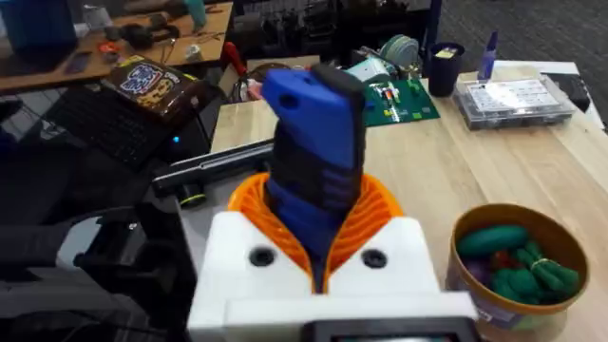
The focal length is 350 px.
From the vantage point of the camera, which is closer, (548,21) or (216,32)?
(216,32)

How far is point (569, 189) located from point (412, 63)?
27.41 inches

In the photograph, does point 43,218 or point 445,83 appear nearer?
point 445,83

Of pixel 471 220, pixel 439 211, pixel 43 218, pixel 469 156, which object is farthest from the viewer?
pixel 43 218

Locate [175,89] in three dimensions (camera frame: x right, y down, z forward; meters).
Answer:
(-0.322, -0.185, 0.843)

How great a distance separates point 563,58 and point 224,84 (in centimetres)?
272.2

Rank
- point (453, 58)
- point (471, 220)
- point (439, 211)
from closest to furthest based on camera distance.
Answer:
1. point (471, 220)
2. point (439, 211)
3. point (453, 58)

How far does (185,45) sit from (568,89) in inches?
56.54

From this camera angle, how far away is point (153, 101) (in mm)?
835

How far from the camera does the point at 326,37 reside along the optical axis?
112.10 inches

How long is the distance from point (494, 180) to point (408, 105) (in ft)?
0.855

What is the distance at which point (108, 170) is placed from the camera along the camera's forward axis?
2.055 m

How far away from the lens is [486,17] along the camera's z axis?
10.815 feet

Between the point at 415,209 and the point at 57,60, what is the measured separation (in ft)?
5.306

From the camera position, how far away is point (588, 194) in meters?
0.562

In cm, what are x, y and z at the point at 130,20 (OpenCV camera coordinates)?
(-90.8, -74.7, 177.6)

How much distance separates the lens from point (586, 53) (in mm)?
2618

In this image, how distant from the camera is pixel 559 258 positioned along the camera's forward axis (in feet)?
1.349

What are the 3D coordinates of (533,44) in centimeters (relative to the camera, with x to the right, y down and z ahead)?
(183.6, -99.5, 282.5)

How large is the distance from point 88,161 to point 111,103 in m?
1.480

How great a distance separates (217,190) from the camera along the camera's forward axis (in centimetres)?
27.6

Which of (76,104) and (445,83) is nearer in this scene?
(445,83)

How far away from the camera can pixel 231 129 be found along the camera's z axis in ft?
2.621
